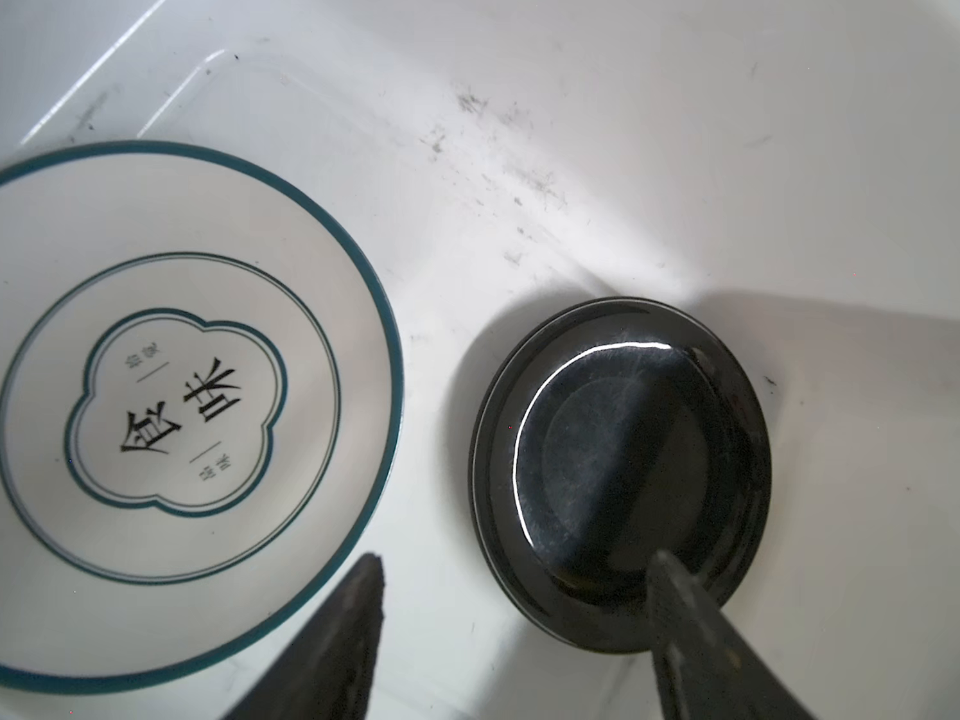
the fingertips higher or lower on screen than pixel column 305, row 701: Higher.
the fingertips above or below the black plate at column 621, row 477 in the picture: Below.
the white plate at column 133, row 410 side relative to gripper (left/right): Left.
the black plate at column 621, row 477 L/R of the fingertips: Right.
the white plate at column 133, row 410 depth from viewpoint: 16.7cm.
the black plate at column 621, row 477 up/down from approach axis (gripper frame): Down 7.2cm.
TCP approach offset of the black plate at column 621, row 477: 9.9cm.
